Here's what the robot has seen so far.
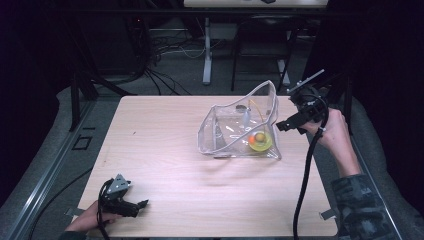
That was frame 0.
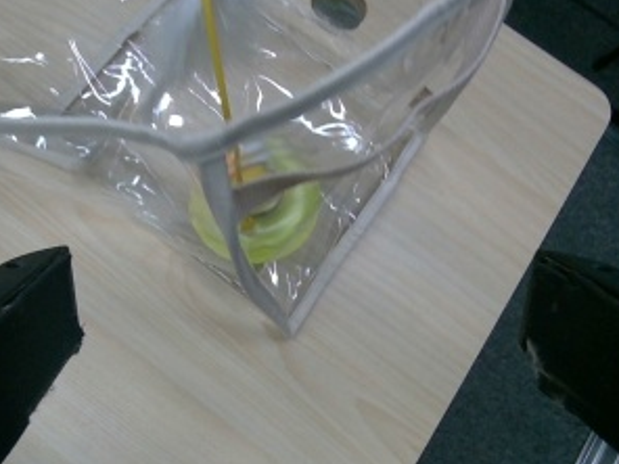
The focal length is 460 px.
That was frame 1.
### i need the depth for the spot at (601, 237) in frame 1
~112.2 centimeters

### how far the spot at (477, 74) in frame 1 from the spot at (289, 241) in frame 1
~23.0 centimeters

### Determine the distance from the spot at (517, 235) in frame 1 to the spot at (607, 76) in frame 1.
~110.0 centimeters

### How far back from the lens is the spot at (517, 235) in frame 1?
~38.3 centimeters

